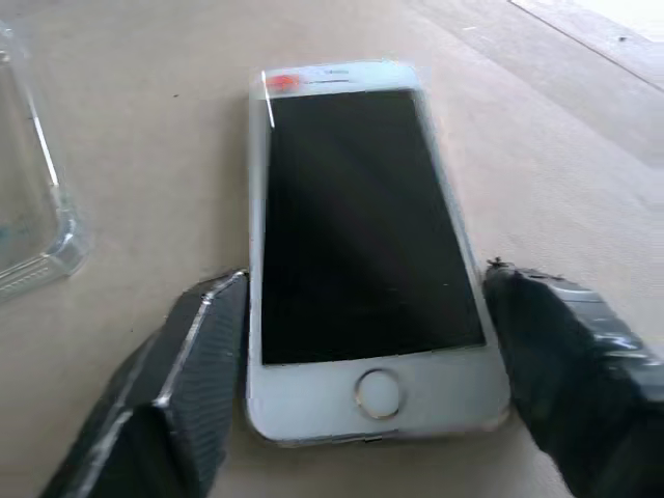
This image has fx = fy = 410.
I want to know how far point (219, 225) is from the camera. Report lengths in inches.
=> 4.4 in
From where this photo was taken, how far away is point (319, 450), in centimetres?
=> 8.3 cm
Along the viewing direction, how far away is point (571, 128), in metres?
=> 0.133 m
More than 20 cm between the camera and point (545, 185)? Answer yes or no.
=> no
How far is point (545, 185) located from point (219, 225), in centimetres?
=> 9.5 cm
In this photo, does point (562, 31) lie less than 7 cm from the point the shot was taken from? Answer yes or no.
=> no
